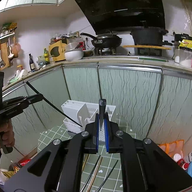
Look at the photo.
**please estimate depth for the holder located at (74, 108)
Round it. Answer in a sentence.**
The range from the camera to the holder located at (74, 108) is 37 cm.

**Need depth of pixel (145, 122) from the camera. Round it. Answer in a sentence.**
Along the camera's viewing axis, pixel (145, 122) is 61 cm out.

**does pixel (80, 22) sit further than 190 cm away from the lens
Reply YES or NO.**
NO

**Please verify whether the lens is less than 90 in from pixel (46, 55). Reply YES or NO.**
YES

